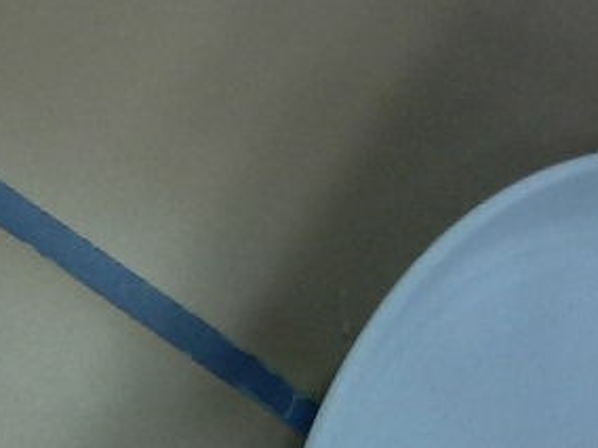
<question>Farther one, the point at (470,432) or the point at (443,36)? Answer in a sentence.</question>
<answer>The point at (443,36), it's more distant.</answer>
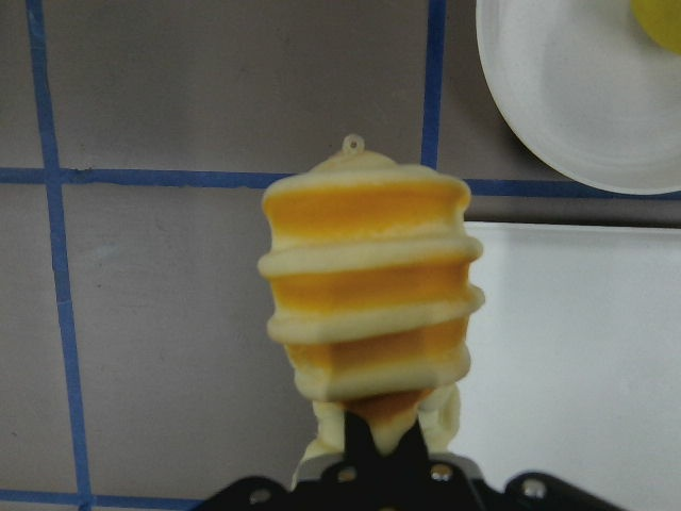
<question>Farther one, the point at (93,419) or the point at (552,115)? Answer in a sentence.</question>
<answer>The point at (93,419), it's more distant.</answer>
